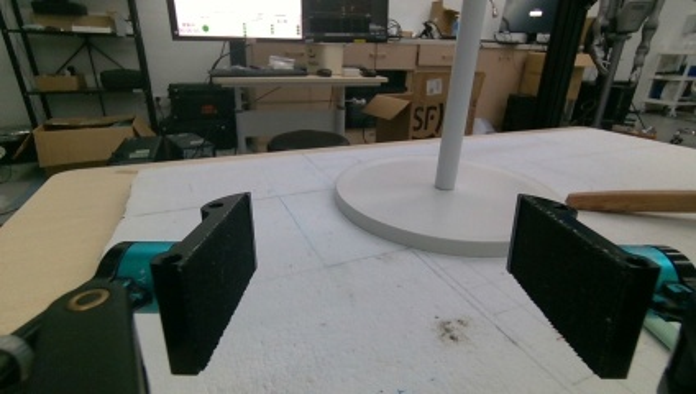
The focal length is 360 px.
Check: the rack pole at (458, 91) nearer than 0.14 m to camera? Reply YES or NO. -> NO
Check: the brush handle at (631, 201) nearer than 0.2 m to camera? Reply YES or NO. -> NO
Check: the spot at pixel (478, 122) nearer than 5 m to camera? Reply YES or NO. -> YES
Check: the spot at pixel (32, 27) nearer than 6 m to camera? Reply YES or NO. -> YES
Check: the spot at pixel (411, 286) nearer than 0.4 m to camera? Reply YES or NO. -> YES
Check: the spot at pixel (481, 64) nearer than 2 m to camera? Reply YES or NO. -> NO
